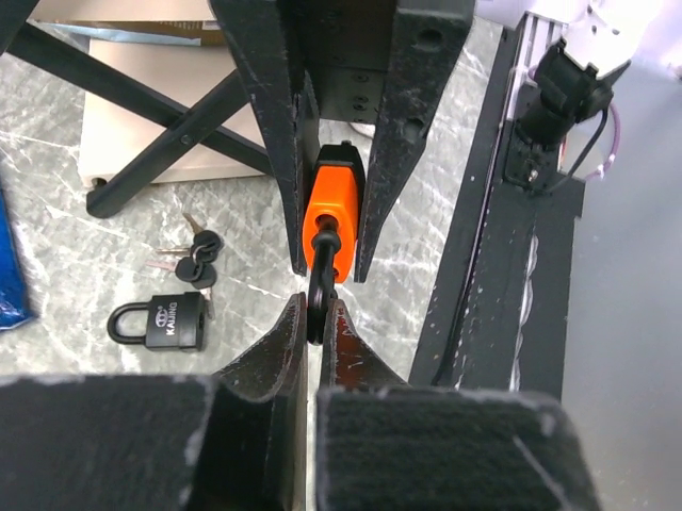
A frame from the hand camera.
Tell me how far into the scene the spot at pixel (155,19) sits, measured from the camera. 0.300 meters
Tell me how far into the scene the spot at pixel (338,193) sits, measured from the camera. 0.155 meters
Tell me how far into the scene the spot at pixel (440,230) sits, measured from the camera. 0.506 meters
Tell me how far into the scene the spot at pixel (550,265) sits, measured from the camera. 0.499 meters
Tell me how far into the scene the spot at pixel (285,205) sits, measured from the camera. 0.171 meters
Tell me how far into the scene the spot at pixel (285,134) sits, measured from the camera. 0.151 meters
